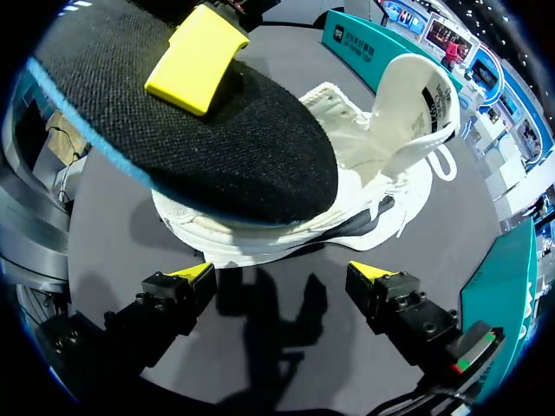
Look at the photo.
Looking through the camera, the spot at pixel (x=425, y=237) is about 19.3 cm away.
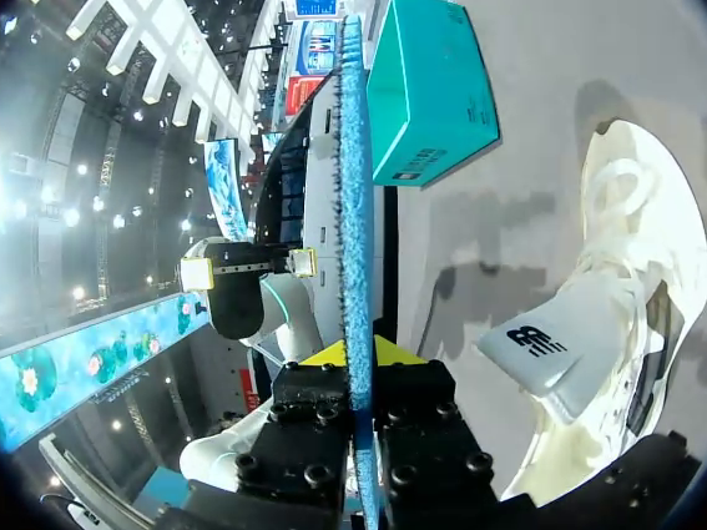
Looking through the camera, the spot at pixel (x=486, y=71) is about 28.7 cm away.
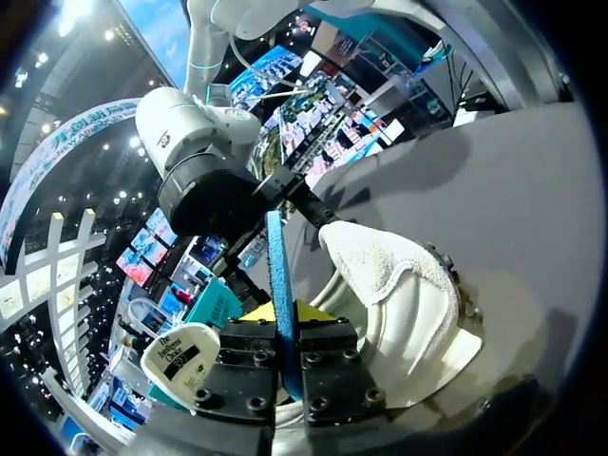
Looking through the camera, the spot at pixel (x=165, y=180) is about 12.3 cm away.
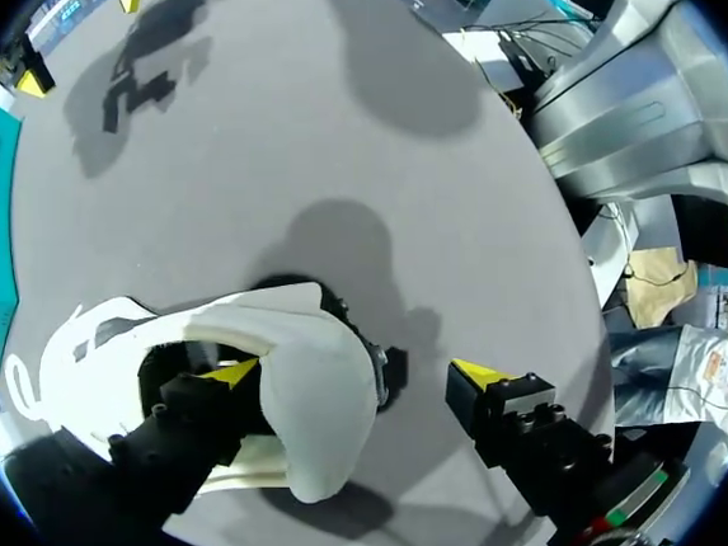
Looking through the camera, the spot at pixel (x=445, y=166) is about 19.5 cm away.
